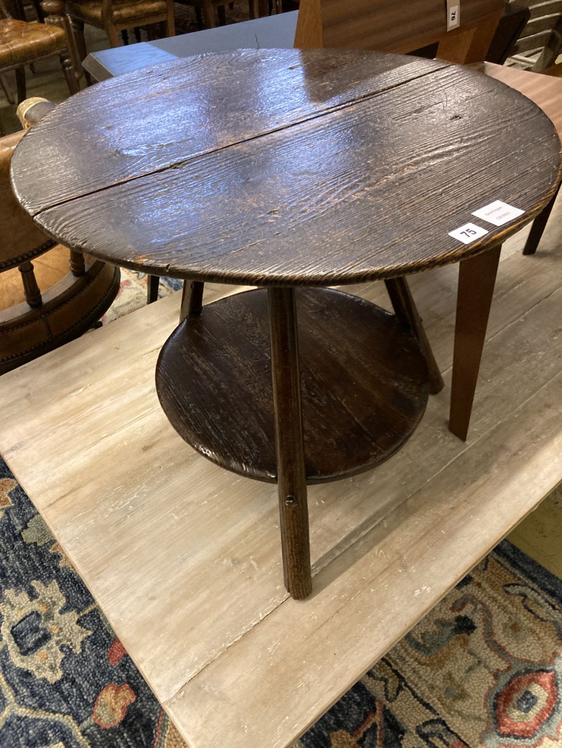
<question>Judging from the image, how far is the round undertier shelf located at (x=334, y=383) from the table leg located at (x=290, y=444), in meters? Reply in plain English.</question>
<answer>Straight-line distance, the round undertier shelf located at (x=334, y=383) to the table leg located at (x=290, y=444): 0.362 meters.</answer>
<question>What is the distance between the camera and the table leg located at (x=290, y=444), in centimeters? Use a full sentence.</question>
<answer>Relative to the camera, the table leg located at (x=290, y=444) sits at a depth of 114.7 centimeters.</answer>
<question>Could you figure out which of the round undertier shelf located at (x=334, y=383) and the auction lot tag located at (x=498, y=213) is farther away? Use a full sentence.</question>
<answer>Between the round undertier shelf located at (x=334, y=383) and the auction lot tag located at (x=498, y=213), the object deeper in the scene is the round undertier shelf.</answer>
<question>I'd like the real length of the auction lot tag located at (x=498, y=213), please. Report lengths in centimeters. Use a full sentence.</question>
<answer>At full length, the auction lot tag located at (x=498, y=213) measures close to 6.3 centimeters.</answer>
